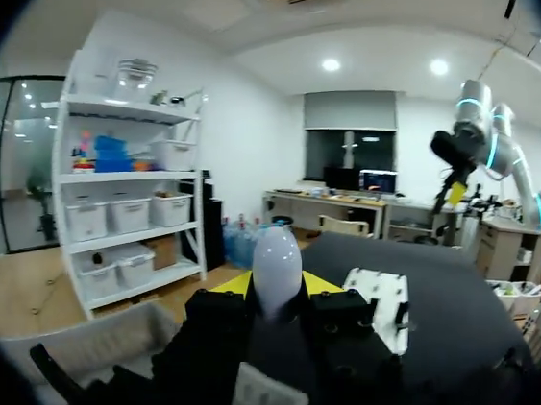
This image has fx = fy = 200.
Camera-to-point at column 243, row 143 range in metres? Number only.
2.53
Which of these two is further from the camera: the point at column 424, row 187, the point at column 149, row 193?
point at column 424, row 187
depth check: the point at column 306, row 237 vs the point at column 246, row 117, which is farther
point at column 306, row 237
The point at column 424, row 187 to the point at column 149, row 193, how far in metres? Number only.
3.28
